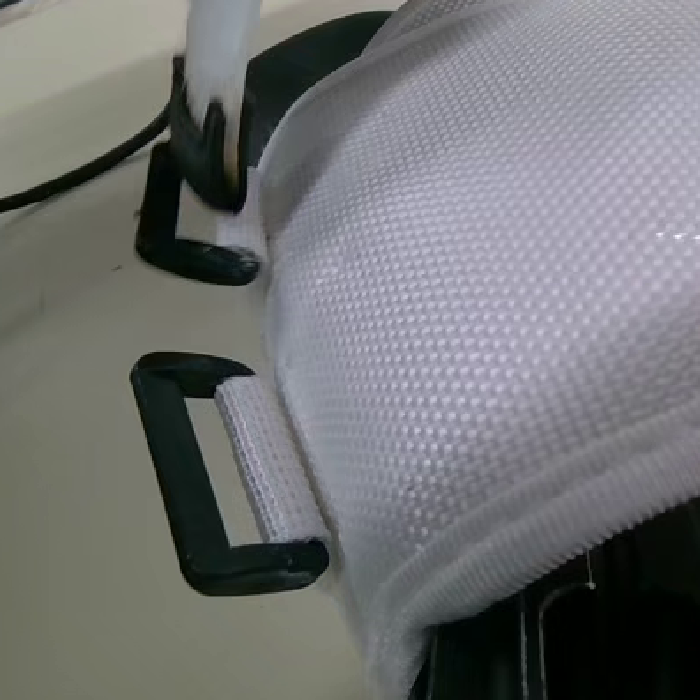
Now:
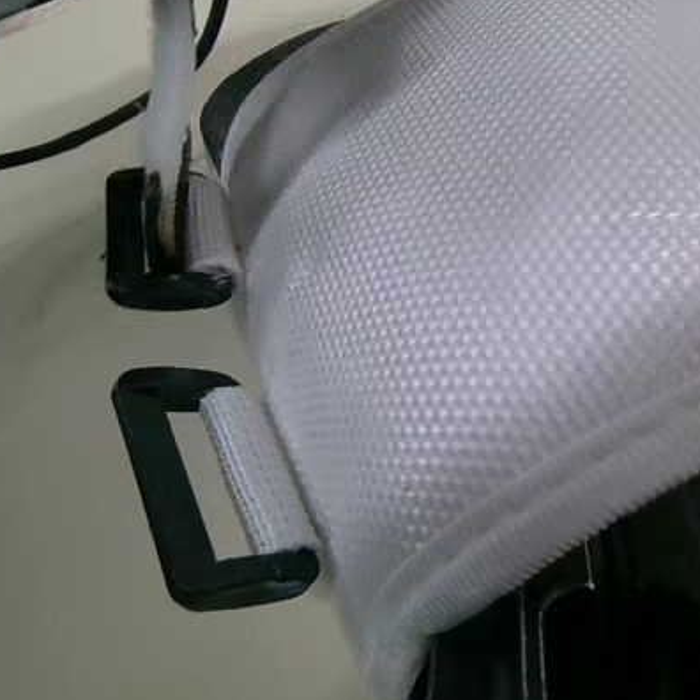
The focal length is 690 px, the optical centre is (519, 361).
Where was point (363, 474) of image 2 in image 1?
[370, 468]
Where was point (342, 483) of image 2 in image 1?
[349, 477]
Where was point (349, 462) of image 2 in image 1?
[356, 456]
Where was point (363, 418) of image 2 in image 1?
[371, 413]
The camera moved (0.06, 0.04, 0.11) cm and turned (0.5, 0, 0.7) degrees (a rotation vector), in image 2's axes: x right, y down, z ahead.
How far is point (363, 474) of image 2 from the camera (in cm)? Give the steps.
Same point in image 1: (370, 468)
Lens distortion: small
Corrected for the turn = (370, 468) rotated by (-0.5, 0, -0.7) degrees = (371, 476)
Parallax in x = 371 - 363 = 8 px, too small to triangulate
Depth ≈ 6.4 cm
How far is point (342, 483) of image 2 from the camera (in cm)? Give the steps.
Same point in image 1: (349, 477)
Lens distortion: small
Corrected for the turn = (349, 477) rotated by (-0.5, 0, -0.7) degrees = (350, 485)
Parallax in x = 350 - 342 = 8 px, too small to triangulate
Depth ≈ 6.8 cm
